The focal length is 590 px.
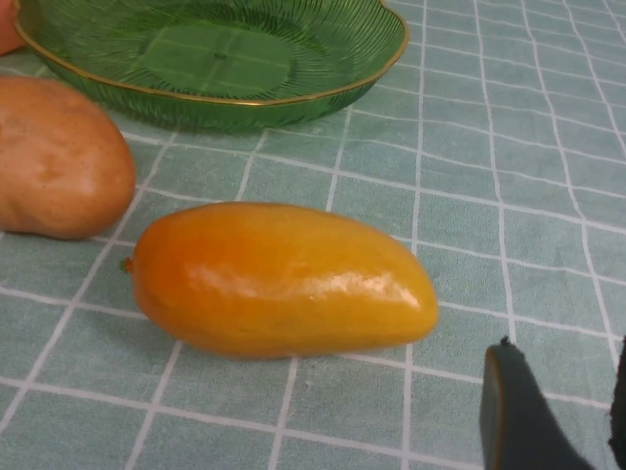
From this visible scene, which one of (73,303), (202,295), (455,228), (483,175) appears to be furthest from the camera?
(483,175)

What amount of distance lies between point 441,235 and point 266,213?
117 millimetres

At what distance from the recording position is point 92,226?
0.859ft

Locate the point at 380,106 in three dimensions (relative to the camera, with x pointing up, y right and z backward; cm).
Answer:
(8.6, 4.5, -39.6)

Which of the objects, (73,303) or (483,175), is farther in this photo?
(483,175)

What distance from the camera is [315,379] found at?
0.781 feet

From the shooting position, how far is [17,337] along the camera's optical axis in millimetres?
239

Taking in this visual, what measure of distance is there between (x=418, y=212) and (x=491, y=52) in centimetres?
22.4

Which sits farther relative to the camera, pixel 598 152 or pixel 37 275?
pixel 598 152

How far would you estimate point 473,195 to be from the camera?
337 mm

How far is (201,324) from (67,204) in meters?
0.085

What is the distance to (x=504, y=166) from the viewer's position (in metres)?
0.361

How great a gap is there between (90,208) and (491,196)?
0.703ft

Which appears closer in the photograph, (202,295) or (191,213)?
(202,295)

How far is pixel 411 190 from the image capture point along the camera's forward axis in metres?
0.334

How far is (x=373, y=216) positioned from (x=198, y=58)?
0.186 metres

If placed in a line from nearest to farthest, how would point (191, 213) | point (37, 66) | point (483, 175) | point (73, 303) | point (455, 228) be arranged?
point (191, 213), point (73, 303), point (455, 228), point (483, 175), point (37, 66)

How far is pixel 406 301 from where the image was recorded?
0.725 feet

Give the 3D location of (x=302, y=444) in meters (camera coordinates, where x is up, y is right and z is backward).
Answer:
(-0.077, -0.004, -0.218)

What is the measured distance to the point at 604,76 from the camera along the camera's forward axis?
18.46 inches

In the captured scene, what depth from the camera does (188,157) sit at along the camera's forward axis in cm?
33.1

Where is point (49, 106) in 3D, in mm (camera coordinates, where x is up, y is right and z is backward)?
(53, -109, -253)

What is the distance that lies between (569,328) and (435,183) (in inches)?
4.40
